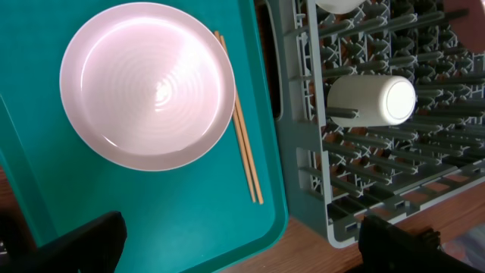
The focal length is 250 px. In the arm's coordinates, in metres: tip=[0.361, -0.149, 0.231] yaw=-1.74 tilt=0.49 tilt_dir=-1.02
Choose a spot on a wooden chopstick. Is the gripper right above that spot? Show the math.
Wooden chopstick: at (239, 123)
Going straight down, the gripper lands at: (174, 139)
Error right in the picture ≈ 0.087 m
Error up in the picture ≈ 0.017 m
Picture right, in the arm's axes = (cos(yaw), sin(yaw)) = (cos(-1.74), sin(-1.74)) = (-0.168, -0.986)
Picture up, in the arm's axes = (-sin(yaw), cos(yaw)) = (0.986, -0.168)
Move = error right * picture right + error up * picture up = 0.087 * (-0.168, -0.986) + 0.017 * (0.986, -0.168) = (0.002, -0.089) m
Goal = tip + move = (0.361, -0.149) + (0.002, -0.089) = (0.363, -0.238) m
Length of the move = sqrt(0.002^2 + (-0.089)^2) = 0.089 m
Lined up (within 0.02 m)? 0.089 >= 0.02, so no
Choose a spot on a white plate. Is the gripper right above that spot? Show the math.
White plate: at (147, 80)
Going straight down, the gripper lands at: (174, 139)
Error right in the picture ≈ -0.028 m
Error up in the picture ≈ 0.071 m
Picture right, in the arm's axes = (cos(yaw), sin(yaw)) = (cos(-1.74), sin(-1.74)) = (-0.168, -0.986)
Picture up, in the arm's axes = (-sin(yaw), cos(yaw)) = (0.986, -0.168)
Move = error right * picture right + error up * picture up = -0.028 * (-0.168, -0.986) + 0.071 * (0.986, -0.168) = (0.075, 0.016) m
Goal = tip + move = (0.361, -0.149) + (0.075, 0.016) = (0.436, -0.133) m
Length of the move = sqrt(0.075^2 + 0.016^2) = 0.077 m
Lined up (within 0.02 m)? 0.077 >= 0.02, so no
